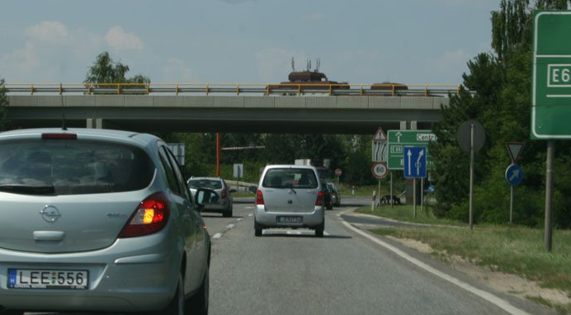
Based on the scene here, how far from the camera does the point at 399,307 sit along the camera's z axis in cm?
1014

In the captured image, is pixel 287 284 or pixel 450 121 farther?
pixel 450 121

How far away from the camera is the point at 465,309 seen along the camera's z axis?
1006cm

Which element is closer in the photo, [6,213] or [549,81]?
[6,213]

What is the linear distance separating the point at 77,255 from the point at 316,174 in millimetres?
17280

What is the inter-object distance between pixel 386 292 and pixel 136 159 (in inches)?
195

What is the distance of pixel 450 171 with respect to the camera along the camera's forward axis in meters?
40.7

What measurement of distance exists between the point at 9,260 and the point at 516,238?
16.5 m

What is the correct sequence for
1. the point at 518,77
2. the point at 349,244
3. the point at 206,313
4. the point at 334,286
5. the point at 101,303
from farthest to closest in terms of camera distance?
the point at 518,77 → the point at 349,244 → the point at 334,286 → the point at 206,313 → the point at 101,303

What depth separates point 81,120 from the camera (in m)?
63.1

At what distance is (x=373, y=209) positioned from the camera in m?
50.4

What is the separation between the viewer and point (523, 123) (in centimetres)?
3697

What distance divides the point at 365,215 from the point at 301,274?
30.5 m

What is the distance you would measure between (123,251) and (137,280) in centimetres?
23

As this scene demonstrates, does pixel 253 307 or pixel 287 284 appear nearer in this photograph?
pixel 253 307

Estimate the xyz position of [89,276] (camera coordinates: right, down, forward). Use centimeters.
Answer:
(-139, 85, 713)

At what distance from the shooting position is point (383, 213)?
4535cm

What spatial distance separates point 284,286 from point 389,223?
2290 centimetres

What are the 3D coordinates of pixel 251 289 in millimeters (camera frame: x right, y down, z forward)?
(-405, 1557, 11880)

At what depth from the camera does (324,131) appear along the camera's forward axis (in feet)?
223

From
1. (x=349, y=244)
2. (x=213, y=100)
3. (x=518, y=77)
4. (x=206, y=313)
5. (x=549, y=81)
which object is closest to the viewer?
(x=206, y=313)

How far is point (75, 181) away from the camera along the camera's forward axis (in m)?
7.35

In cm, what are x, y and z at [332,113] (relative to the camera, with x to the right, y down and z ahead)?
(276, -261, 5968)
